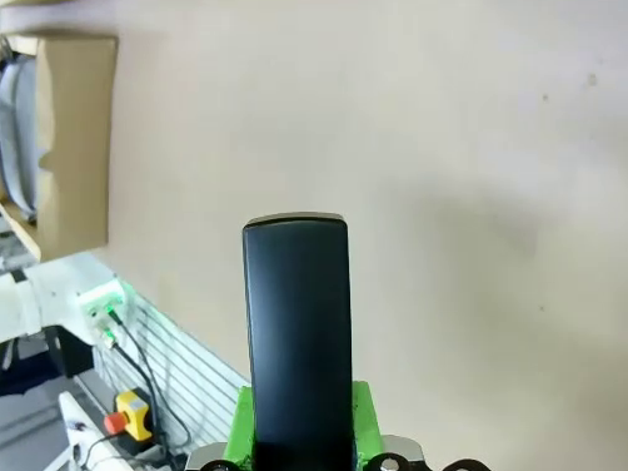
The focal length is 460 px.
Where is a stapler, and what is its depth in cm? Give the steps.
Location: (299, 355)
Edges: (252, 389), (352, 385)
Span in pixels = sqrt((352 - 252)^2 + (389 - 385)^2) = 100 px
Real span: about 2.6 cm
Distance from the camera = focal length * real span / span in pixels = 460 * 2.6 / 100 = 12.0 cm
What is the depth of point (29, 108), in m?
0.439
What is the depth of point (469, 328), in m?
0.240
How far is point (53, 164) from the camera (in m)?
0.401
